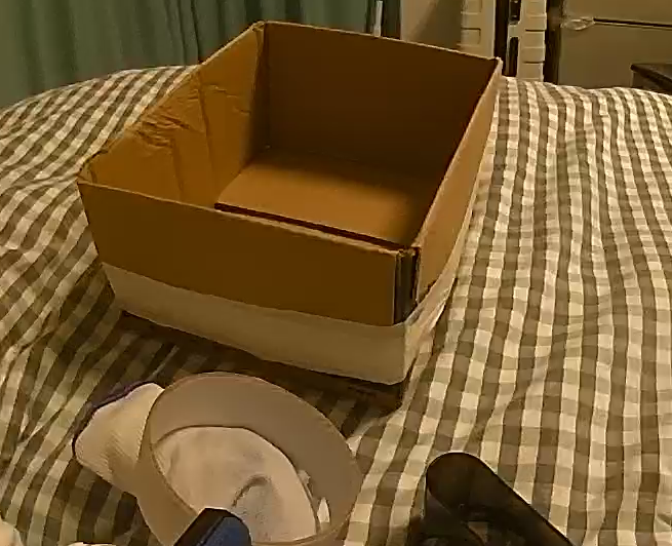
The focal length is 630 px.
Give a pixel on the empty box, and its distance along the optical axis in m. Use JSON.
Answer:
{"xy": [273, 252], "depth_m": 0.279}

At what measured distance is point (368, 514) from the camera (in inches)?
10.92

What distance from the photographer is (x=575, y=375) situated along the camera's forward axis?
317mm

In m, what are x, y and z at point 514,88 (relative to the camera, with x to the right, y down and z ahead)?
(0.173, -0.190, 0.607)

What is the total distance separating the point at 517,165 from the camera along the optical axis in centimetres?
50.4

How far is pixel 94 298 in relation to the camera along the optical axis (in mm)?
388

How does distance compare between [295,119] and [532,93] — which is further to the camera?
[532,93]

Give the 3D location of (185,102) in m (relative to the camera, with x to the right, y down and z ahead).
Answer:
(-0.103, -0.110, 0.396)

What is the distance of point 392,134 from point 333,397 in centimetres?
22.0

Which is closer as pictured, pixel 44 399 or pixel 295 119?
pixel 44 399

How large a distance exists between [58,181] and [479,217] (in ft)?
1.070

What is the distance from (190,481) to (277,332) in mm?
116

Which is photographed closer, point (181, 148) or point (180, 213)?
point (180, 213)

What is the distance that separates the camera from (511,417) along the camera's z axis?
0.304 m

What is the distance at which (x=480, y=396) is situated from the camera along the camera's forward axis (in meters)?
0.325

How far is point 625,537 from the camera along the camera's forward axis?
0.815 ft

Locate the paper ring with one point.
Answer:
(304, 458)

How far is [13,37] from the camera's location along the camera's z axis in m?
1.465

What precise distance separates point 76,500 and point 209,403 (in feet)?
0.382
